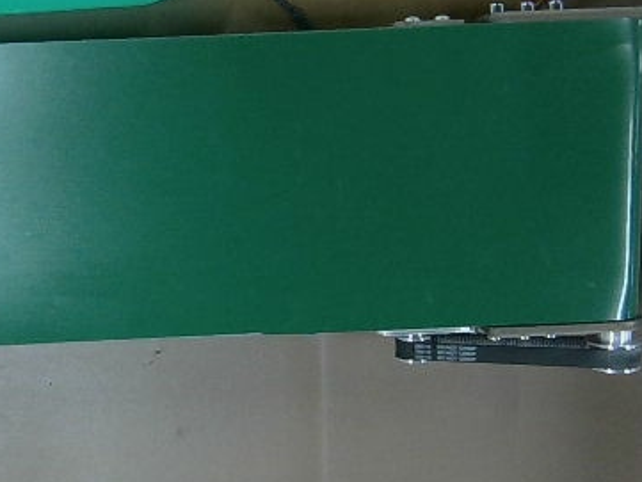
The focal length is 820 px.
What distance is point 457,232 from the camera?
411 millimetres

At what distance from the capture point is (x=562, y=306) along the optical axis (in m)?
0.42

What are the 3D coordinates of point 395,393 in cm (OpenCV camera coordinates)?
(4.5, 9.2, 49.8)

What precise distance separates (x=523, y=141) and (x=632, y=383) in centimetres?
19.0

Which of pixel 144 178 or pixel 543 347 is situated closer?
pixel 144 178

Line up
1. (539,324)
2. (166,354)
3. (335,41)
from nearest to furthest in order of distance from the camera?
(335,41) < (539,324) < (166,354)

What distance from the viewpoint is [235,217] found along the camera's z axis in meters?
0.40

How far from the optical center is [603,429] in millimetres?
510

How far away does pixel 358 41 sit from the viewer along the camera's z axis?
0.39m

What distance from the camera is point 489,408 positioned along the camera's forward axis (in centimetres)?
50.3

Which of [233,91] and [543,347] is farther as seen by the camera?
[543,347]

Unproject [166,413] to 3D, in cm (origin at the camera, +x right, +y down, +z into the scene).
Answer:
(-9.3, 10.4, 49.1)

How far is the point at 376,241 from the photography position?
40.9cm

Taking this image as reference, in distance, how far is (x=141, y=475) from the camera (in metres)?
0.50

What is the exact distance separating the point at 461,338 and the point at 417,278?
4.8 cm

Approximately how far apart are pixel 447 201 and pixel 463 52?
0.236ft

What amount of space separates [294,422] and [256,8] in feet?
0.80

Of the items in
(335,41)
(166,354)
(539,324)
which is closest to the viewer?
(335,41)

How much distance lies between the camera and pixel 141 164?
394 millimetres

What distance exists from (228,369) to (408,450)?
121 millimetres

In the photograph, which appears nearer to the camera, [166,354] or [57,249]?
[57,249]

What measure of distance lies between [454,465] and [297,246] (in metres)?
0.19

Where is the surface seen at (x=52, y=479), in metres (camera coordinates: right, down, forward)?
(-0.164, 0.146, 0.493)
